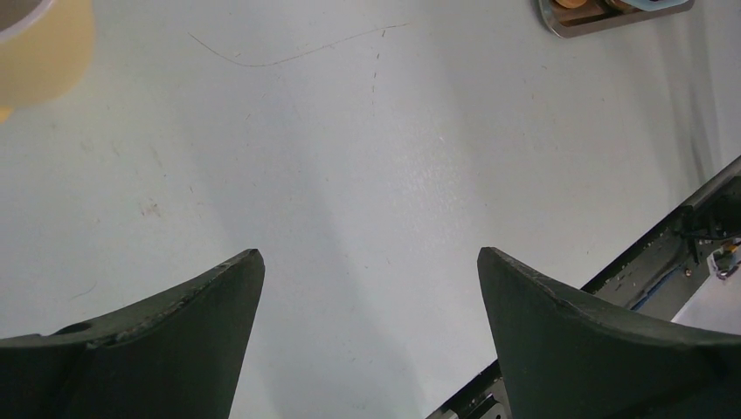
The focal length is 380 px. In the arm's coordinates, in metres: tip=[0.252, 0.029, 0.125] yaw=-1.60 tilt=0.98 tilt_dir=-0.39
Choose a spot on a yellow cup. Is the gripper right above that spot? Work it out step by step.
Yellow cup: pixel (47, 35)
Spot straight below the gripper: (289, 240)
Offset right in the image: about -0.107 m
Offset up in the image: about 0.079 m
Image right, in the arm's axes = (cos(yaw), sin(yaw)) = (cos(-1.60), sin(-1.60)) = (-0.029, -1.000)
Image up, in the arm's axes = (-sin(yaw), cos(yaw)) = (1.000, -0.029)
Move = offset right * image right + offset up * image up = -0.107 * (-0.029, -1.000) + 0.079 * (1.000, -0.029) = (0.082, 0.105) m
Target = tip + move = (0.252, 0.029) + (0.082, 0.105) = (0.334, 0.134) m
Length of the move = sqrt(0.082^2 + 0.105^2) = 0.133 m
Lined up (within 0.02 m)? 0.133 >= 0.02, so no
